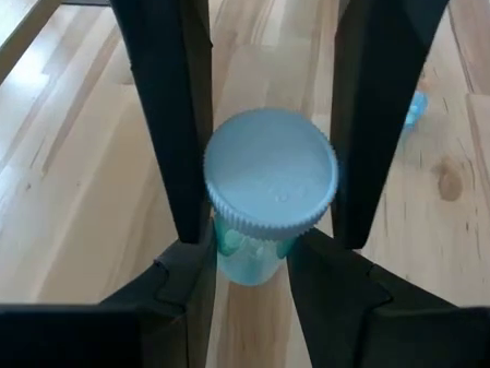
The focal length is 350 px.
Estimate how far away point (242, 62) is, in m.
0.364
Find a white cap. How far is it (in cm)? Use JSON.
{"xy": [270, 164], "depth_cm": 6.9}
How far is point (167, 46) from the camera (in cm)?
6.4
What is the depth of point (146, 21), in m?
0.063
